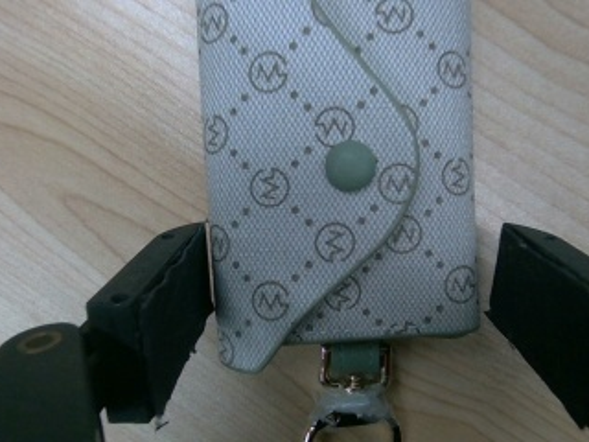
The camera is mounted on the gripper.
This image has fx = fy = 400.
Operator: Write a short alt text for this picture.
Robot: A grey patterned pouch with green trim lies on a wooden surface between two black gripper fingers.
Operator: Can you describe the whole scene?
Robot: A grey pouch with a repeating circular monogram, a curved flap and a round green snap rests on a light wood-grain surface. A metal ring hangs from a green tab at its lower edge. Black gripper fingers are positioned on either side of it.
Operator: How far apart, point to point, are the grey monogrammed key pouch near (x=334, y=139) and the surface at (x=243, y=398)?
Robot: Somewhere around 0.077 m.
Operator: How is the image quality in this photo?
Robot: The photo is slightly soft and grainy with dim, cool lighting, but the main details are still clear.
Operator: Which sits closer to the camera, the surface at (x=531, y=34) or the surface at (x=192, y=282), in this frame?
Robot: Closer: the surface at (x=192, y=282)
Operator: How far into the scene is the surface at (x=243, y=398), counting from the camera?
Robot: About 0.114 m.
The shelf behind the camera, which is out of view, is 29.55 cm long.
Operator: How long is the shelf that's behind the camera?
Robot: 29.55 cm
